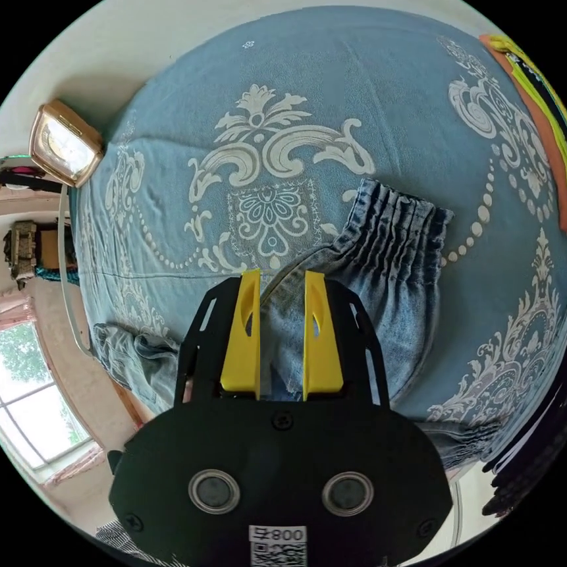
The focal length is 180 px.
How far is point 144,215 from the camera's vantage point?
235mm

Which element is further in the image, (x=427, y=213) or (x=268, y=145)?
(x=268, y=145)

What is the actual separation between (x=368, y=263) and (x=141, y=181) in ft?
1.16

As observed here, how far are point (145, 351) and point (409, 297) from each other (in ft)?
1.18

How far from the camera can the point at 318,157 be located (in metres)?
0.14

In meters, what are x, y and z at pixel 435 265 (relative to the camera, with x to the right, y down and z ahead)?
(0.122, -0.014, 0.118)

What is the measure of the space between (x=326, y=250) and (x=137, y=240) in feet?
0.99

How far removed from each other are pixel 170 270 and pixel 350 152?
0.26m

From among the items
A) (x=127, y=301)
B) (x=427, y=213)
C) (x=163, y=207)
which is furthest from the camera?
(x=127, y=301)

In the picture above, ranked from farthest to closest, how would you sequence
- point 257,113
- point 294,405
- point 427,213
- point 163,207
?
1. point 163,207
2. point 257,113
3. point 427,213
4. point 294,405

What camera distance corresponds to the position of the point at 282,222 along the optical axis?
16.7 centimetres

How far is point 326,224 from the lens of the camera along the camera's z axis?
0.15 m

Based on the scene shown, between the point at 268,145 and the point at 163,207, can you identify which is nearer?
the point at 268,145

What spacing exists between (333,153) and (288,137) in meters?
0.05

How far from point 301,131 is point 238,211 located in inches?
4.06

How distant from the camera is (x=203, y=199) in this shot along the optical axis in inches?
7.52

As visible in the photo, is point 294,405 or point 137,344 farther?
point 137,344

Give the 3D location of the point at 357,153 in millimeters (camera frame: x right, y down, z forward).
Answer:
(65, -113, 131)

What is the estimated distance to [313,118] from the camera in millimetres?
134

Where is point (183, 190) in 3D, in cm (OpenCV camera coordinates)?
(-12.8, -11.7, 19.9)

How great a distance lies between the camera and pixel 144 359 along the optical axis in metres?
0.25

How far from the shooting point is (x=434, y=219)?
4.43 inches

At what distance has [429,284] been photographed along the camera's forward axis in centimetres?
12.2
